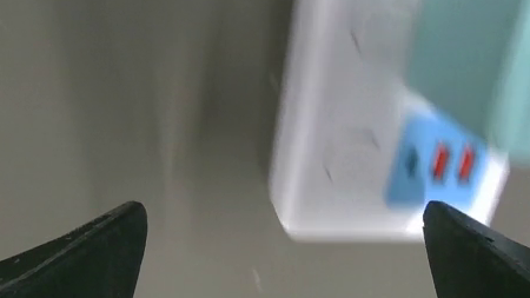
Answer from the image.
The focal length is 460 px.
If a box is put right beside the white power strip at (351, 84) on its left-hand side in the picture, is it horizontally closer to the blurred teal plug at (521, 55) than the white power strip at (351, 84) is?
No
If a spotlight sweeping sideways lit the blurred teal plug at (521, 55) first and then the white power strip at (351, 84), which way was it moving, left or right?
Left
